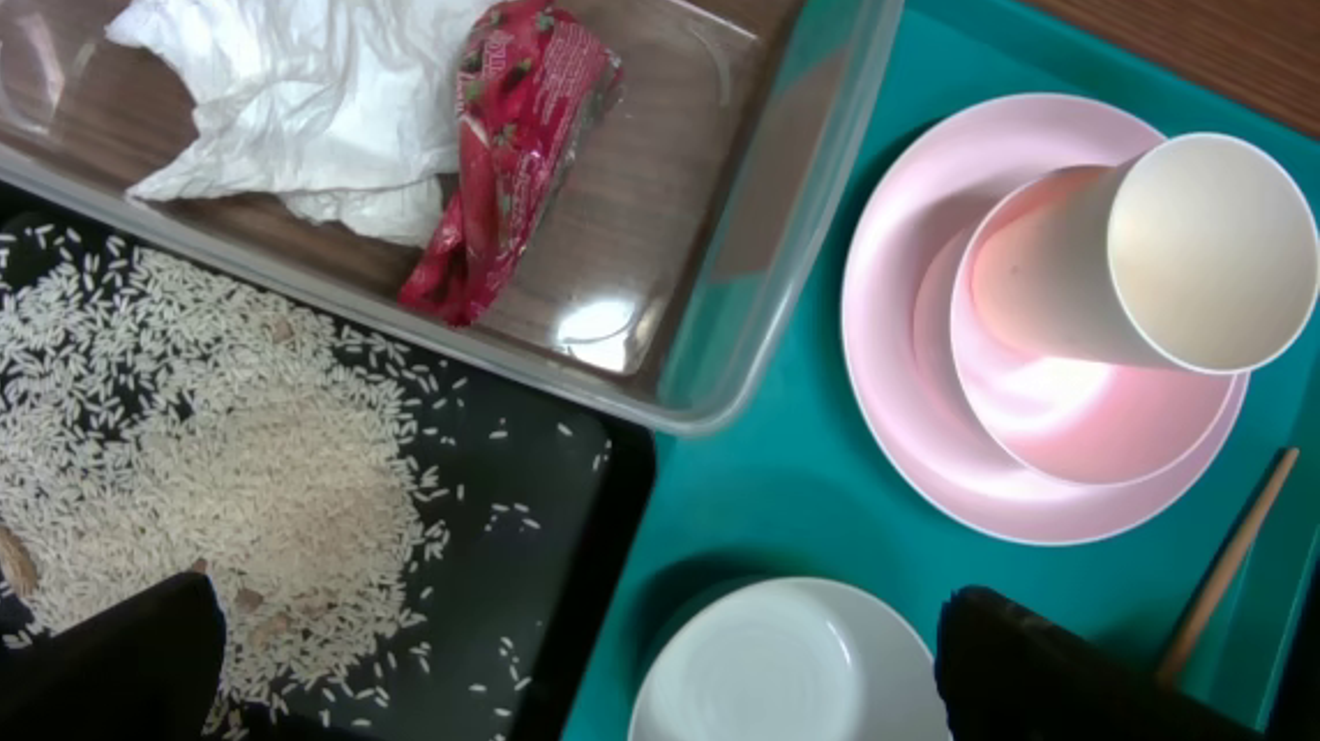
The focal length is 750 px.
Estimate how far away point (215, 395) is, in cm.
28.5
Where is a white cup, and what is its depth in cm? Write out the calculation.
Pixel: (1152, 271)
Edge pixels: (1145, 153), (1145, 365)
Size in pixels = 365 - 153 = 212 px
True size: about 6.7 cm
Depth = focal length * true size / size in pixels = 750 * 6.7 / 212 = 23.7 cm
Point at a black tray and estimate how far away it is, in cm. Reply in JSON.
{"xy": [522, 587], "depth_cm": 30.0}
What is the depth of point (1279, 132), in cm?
33.8
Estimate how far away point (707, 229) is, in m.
0.31
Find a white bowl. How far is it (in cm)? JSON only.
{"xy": [790, 682], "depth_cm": 30.8}
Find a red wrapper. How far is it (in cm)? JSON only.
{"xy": [538, 70], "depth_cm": 26.1}
